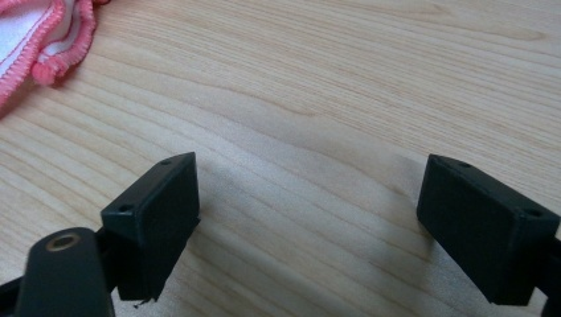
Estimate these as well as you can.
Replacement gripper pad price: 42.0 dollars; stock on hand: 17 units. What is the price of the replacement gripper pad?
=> 42.0 dollars
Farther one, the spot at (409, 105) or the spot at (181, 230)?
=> Depth comparison of the spot at (409, 105) and the spot at (181, 230): the farther is the spot at (409, 105).
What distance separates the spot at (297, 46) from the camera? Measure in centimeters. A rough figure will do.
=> The depth of the spot at (297, 46) is 14 cm.
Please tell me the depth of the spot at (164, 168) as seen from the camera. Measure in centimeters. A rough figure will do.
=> The range from the camera to the spot at (164, 168) is 8 cm.
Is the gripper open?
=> Yes, it is open
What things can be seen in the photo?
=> A pink and white cloth, a wooden surface and black gripper fingers
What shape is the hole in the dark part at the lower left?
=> Round
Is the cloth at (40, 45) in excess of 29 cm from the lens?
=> Nope.
